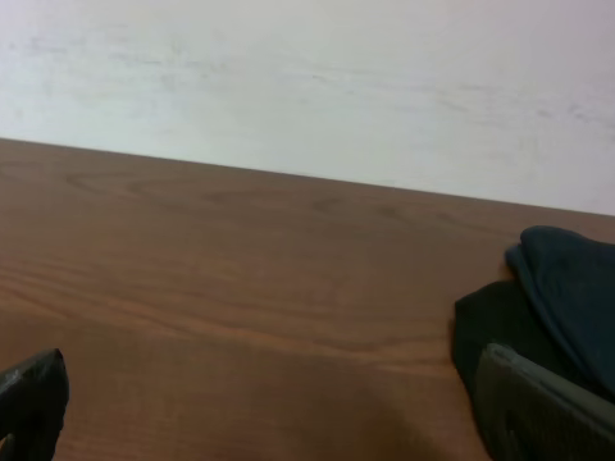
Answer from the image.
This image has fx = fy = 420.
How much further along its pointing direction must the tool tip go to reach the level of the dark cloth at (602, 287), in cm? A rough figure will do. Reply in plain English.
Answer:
Along the tool axis, the dark cloth at (602, 287) sits beyond the tool tip by 23 centimetres.
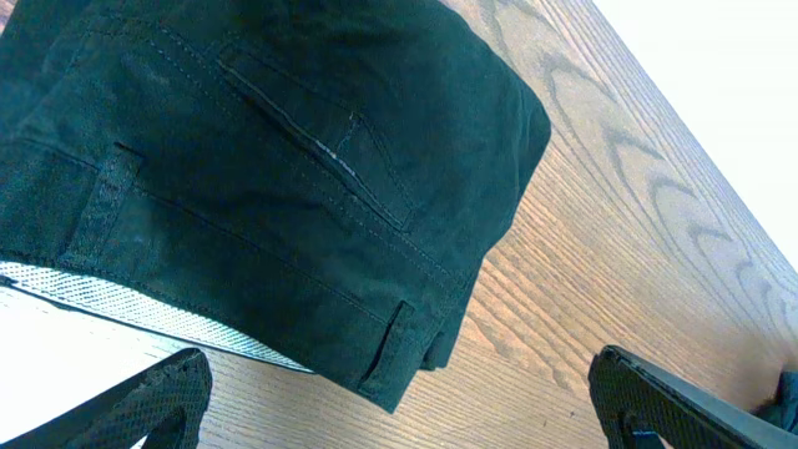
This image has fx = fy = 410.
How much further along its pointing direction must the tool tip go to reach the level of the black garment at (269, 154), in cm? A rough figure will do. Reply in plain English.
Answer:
Along the tool axis, the black garment at (269, 154) sits beyond the tool tip by 12 centimetres.
